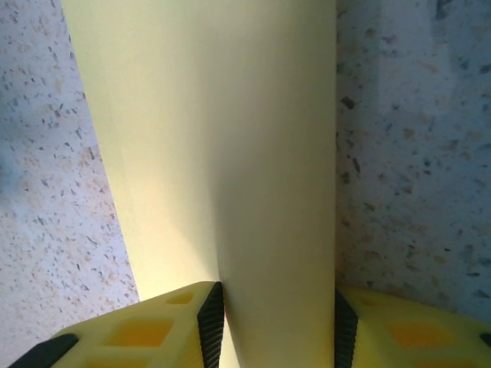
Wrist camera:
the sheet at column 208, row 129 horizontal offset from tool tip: 1.7cm left.
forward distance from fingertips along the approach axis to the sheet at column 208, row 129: 1.1cm.
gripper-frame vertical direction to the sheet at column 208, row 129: Up.
